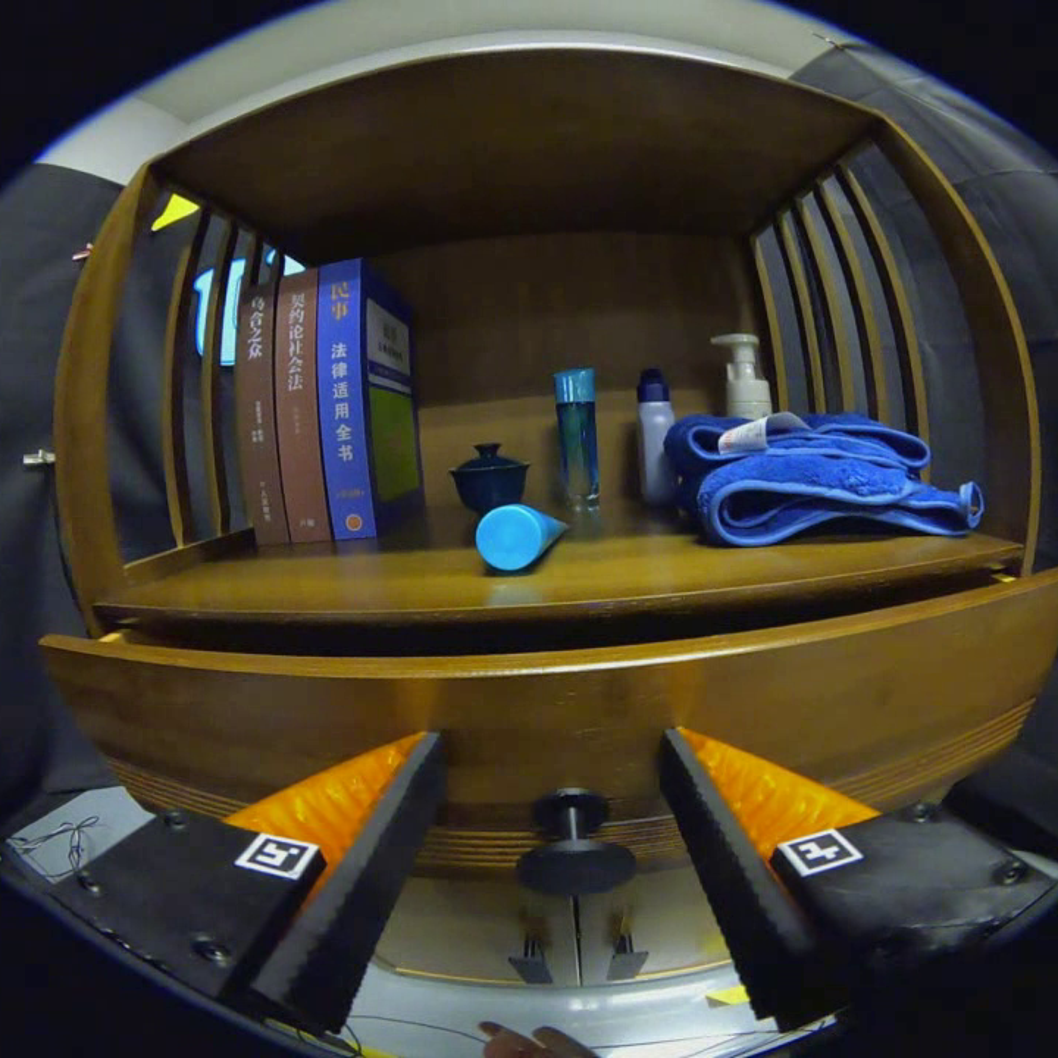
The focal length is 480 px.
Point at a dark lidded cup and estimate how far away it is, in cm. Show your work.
Position in the image: (490, 478)
Edges: (456, 490), (524, 464)
Span in pixels = sqrt((524 - 456)^2 + (490 - 464)^2) = 73 px
True span ≈ 6.3 cm
Depth = focal length * true span / span in pixels = 480 * 6.3 / 73 = 41.4 cm
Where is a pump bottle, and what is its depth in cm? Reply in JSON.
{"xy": [745, 376], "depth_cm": 41.1}
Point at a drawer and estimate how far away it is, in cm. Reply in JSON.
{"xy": [557, 706], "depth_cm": 13.0}
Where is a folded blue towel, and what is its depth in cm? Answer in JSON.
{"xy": [814, 478], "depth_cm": 21.6}
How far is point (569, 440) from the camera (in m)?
0.41
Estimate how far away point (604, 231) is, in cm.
43.9
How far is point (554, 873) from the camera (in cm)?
10.0
